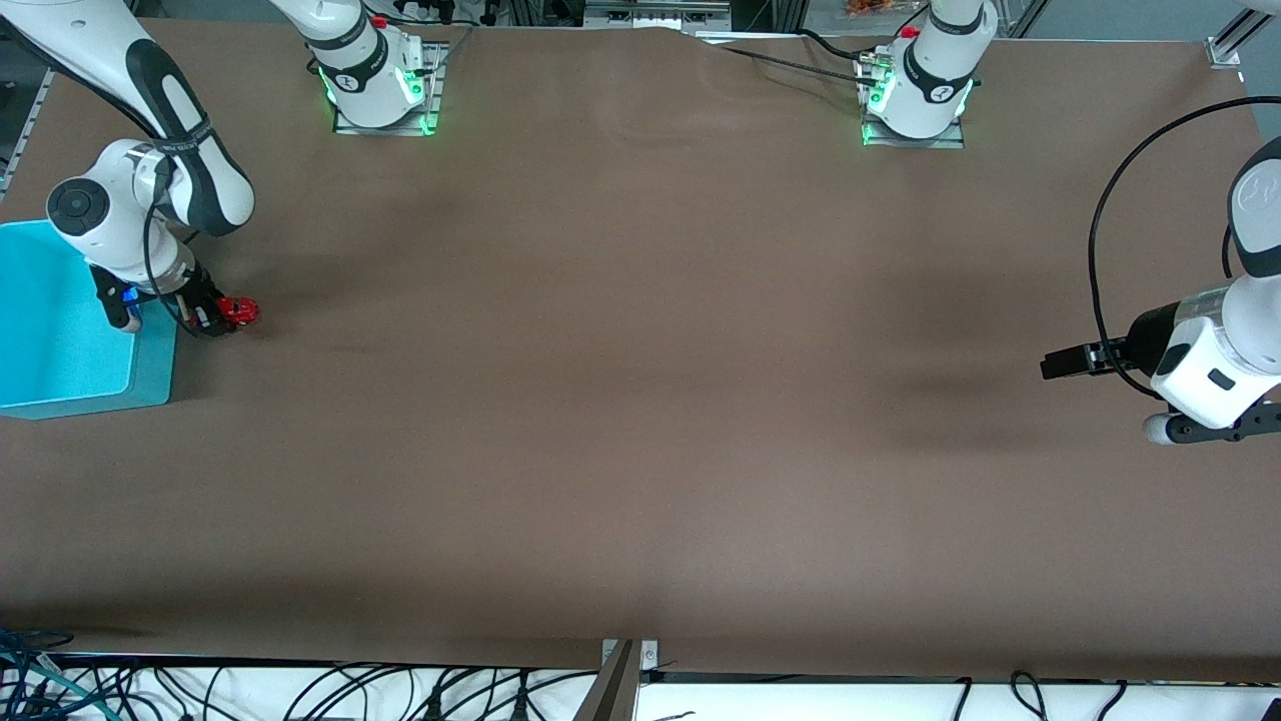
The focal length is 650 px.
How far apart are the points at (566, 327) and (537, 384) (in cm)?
11.0
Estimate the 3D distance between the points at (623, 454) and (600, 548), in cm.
15.1
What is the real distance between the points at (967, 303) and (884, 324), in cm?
15.7
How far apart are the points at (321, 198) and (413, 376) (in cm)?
40.1
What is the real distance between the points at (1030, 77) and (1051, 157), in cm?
18.8
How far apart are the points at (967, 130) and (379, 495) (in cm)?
124.5
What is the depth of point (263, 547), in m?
1.008
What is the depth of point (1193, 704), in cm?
95.5
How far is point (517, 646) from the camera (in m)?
0.965
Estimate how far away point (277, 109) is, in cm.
127.5
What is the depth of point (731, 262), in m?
1.162
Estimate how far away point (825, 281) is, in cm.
114.7
